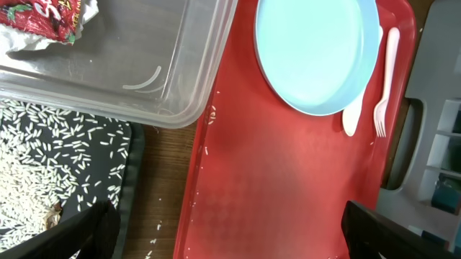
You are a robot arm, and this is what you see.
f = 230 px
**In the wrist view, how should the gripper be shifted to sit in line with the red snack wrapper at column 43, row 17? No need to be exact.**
left by 0.13 m / up by 0.07 m

